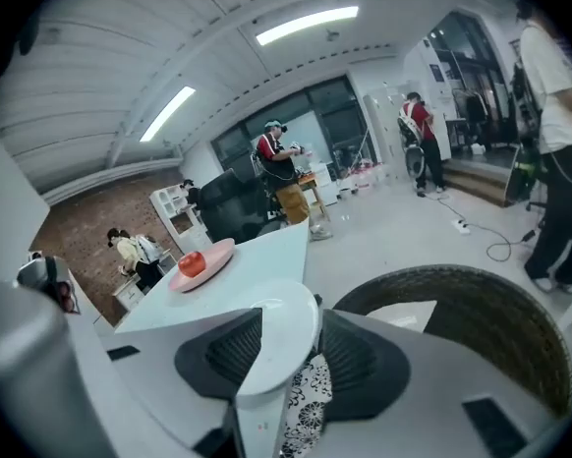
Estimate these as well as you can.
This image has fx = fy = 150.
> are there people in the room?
Yes, several people are standing around the room.
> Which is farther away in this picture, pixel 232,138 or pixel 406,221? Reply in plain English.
Ranking pixel 232,138 and pixel 406,221 by depth, the farther comes out as pixel 232,138.
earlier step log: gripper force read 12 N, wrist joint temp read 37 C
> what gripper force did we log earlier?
12 N
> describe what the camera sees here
A gripper holds a white, plate-like object in front of a white table with a red fruit on a pink dish, with a woven basket to the right and several people in the room behind.
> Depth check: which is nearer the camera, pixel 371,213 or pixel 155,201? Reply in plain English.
Pixel 371,213 and pixel 155,201 differ in depth, and the closer of them is pixel 371,213.
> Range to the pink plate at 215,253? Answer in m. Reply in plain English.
The photo places the pink plate at 215,253 at a depth of 0.52 m.
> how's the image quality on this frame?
It's a wide fisheye view with strong distortion, dark corners and a slightly soft, cool-toned look.
